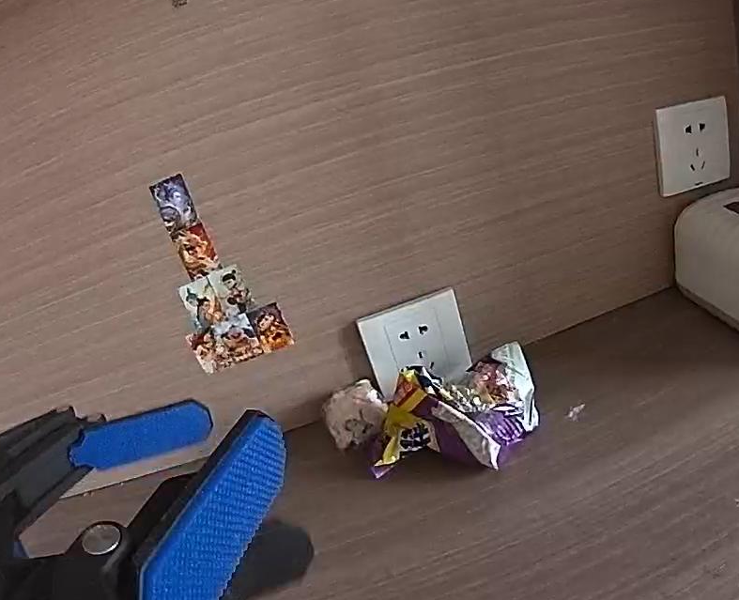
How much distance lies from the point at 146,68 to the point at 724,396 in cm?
49.7

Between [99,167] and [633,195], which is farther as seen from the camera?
[633,195]

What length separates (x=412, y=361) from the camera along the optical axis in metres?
0.494

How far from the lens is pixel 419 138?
427 millimetres

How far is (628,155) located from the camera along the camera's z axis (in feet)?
1.500

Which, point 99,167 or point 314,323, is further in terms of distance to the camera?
point 314,323

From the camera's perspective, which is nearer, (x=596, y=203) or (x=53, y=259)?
(x=53, y=259)

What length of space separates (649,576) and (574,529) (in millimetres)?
62

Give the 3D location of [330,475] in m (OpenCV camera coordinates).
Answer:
(-0.036, 0.139, 0.448)

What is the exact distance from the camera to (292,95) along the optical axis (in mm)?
400

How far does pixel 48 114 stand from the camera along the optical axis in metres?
0.373

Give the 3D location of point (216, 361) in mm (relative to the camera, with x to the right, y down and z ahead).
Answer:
(-132, 53, 478)

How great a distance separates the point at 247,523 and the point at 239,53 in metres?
0.359

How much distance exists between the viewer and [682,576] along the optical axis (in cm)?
26.9

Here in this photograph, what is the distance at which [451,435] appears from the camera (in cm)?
39.4

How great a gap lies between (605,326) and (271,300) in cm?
30.1

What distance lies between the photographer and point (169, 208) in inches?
16.51

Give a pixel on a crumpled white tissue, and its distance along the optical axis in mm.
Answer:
(354,413), 454 mm
